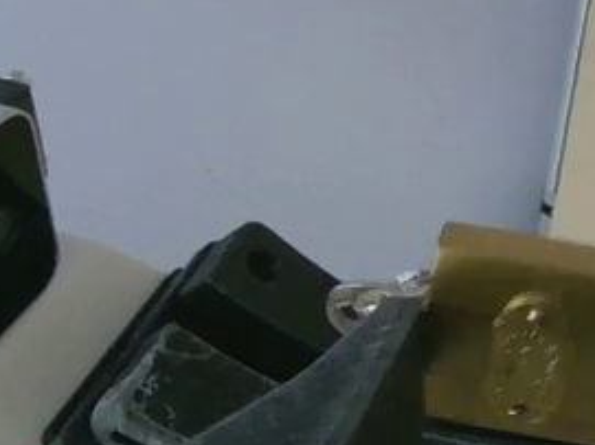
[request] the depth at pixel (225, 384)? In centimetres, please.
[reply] 18.2
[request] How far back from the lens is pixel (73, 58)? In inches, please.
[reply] 24.6
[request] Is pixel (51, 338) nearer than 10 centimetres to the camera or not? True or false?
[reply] false
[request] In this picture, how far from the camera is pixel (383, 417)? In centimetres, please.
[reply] 10.3
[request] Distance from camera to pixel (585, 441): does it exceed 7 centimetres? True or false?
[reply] true
